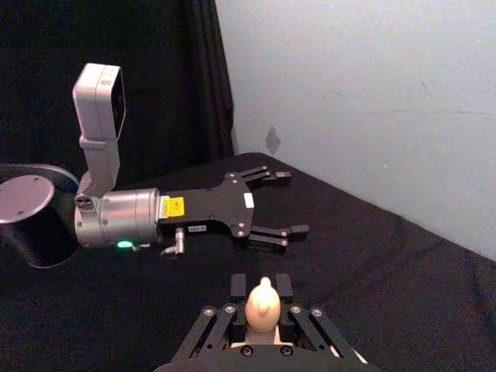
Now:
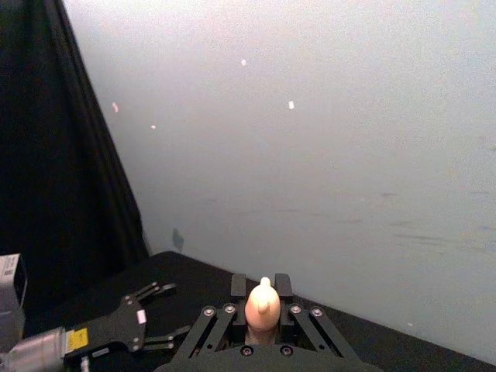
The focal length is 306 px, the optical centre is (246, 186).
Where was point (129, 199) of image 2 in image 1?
[225, 88]
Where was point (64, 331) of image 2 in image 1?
[159, 194]
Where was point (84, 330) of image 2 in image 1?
[181, 199]
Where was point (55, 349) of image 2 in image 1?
[149, 210]
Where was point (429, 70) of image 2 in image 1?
out of view
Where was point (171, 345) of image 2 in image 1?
[285, 242]
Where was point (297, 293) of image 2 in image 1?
[425, 227]
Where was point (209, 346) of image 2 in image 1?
on the gripper
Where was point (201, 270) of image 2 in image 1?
[297, 177]
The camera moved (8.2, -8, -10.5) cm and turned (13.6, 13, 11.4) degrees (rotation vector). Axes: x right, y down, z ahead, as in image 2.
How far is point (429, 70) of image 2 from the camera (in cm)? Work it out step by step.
Match in image 1: out of view, so can't triangulate
Depth by eye ≈ 32.9 cm
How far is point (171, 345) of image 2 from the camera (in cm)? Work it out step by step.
Match in image 1: (285, 242)
Lens distortion: small
With the camera's turn undone = (285, 242) rotated by (-13.6, -13, -11.4) degrees = (234, 318)
Shift in x = 234 − 171 = 63 px
Pixels from centre = 234 − 246 = -12 px
Depth = (focal length × move right − pixels from centre × move ahead) / shift = (306 × 8.2 − (-12) × (-10.5)) / 63 = (2509.2 − 126) / 63 = 2383.2 / 63 = 37.8 cm
